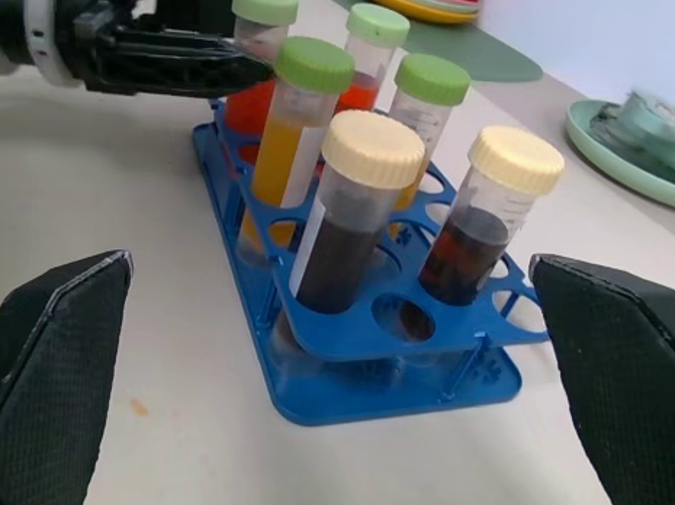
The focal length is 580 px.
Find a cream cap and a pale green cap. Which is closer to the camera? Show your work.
Cream cap: at (369, 148), depth ≈ 18.3 cm
Pale green cap: at (376, 25), depth ≈ 30.4 cm
Comparison: 18.3 < 30.4
Closer to the camera: cream cap
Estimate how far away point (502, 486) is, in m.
0.232
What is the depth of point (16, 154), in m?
0.328
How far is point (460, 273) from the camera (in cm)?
23.8
